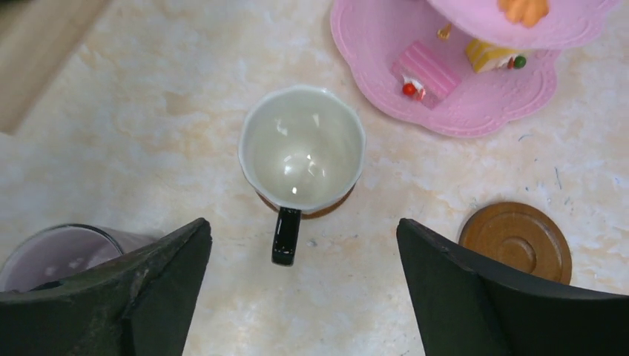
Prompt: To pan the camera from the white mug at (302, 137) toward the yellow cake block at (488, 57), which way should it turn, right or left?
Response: right

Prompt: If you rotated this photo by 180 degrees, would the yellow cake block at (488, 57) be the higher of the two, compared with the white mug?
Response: no

